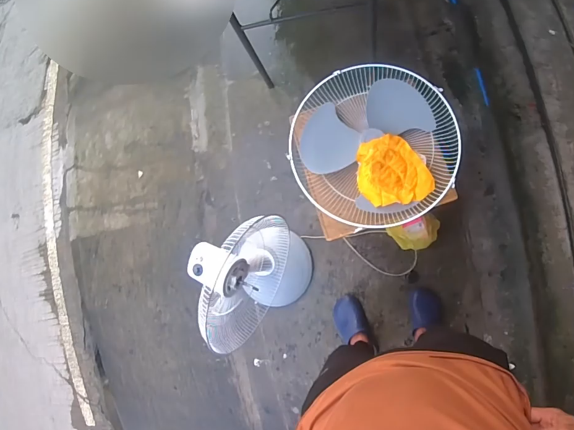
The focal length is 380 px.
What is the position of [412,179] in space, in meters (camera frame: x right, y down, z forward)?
(0.301, -0.090, 0.887)

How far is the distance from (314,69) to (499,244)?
1036 mm

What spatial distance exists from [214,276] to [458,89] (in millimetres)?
1104

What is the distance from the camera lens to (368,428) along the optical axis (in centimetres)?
33.1

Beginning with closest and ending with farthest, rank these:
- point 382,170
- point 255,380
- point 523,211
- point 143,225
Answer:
1. point 382,170
2. point 523,211
3. point 255,380
4. point 143,225

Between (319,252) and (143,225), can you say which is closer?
(319,252)

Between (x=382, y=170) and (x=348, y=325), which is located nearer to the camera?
(x=382, y=170)

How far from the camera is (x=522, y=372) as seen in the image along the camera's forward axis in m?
1.171

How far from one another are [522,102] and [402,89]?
0.672 meters

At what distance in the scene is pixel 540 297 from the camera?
1.157 metres

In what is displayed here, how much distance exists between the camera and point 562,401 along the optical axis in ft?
3.525

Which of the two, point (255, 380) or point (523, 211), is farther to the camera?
point (255, 380)

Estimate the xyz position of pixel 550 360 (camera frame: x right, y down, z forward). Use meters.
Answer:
(0.991, 0.567, 1.124)

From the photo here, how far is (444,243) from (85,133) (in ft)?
6.292

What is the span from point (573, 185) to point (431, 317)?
2.464ft

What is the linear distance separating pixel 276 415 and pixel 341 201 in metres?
0.988

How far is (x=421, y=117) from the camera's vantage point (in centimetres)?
91.1

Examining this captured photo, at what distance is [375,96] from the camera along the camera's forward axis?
36.20 inches

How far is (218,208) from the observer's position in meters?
1.527

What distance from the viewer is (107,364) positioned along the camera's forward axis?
173.7 cm

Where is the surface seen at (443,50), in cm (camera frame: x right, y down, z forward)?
(60.7, -69.5, 137.2)

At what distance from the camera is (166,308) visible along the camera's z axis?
1611 mm

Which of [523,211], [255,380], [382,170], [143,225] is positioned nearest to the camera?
[382,170]
